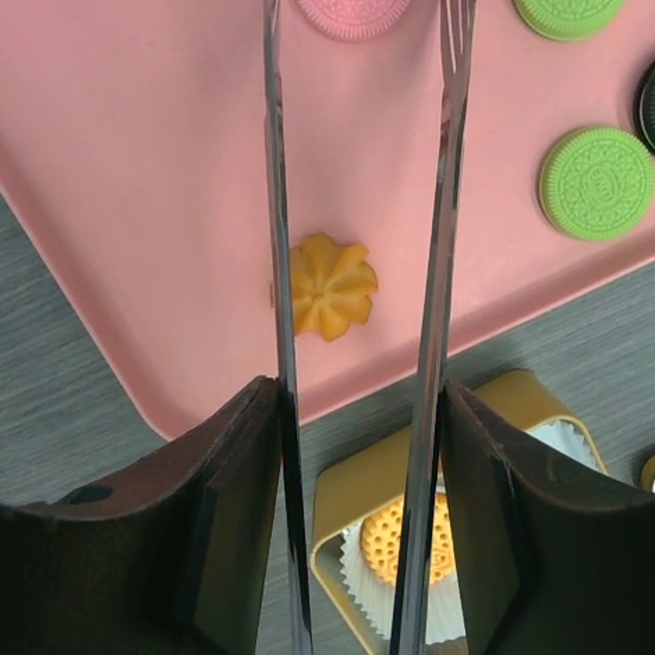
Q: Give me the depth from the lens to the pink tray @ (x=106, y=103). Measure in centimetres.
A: About 20.3 centimetres from the camera.
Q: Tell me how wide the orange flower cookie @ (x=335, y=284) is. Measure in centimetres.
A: Close to 3.3 centimetres.
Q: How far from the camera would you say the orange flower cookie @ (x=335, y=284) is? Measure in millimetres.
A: Approximately 213 millimetres.
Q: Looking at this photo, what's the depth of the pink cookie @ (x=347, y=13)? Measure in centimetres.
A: Estimated at 19.7 centimetres.
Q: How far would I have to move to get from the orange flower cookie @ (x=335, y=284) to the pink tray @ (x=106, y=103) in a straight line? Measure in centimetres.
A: Roughly 10.9 centimetres.
